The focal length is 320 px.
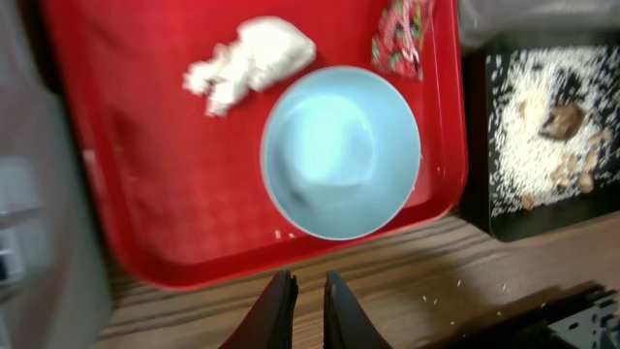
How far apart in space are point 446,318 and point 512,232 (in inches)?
4.42

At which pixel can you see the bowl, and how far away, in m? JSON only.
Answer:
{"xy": [341, 150], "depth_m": 0.263}

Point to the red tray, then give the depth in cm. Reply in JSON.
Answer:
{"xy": [145, 194], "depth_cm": 22.4}

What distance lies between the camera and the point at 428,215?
0.288 meters

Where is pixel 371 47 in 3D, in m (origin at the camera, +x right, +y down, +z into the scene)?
(0.051, -0.108, 0.262)

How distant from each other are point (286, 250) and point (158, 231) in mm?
97

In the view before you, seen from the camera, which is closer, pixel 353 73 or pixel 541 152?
pixel 353 73

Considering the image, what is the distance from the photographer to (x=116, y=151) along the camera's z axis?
0.705ft

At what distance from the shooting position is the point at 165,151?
22.4 cm

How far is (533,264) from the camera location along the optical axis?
358mm

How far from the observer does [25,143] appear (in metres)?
0.162

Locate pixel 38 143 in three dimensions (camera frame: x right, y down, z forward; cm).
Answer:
(-15.0, -1.7, 17.1)

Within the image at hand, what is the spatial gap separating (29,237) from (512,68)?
403 mm

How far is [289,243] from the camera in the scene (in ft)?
0.850

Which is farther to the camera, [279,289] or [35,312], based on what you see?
[35,312]

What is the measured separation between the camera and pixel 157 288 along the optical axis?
0.235 m

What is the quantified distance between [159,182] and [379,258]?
0.653 feet

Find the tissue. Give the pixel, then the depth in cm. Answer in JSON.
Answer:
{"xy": [250, 59], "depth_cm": 20.6}

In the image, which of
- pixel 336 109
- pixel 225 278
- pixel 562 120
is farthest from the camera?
pixel 562 120

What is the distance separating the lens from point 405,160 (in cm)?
24.3

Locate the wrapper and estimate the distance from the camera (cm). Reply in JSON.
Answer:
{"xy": [402, 35], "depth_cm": 26.5}
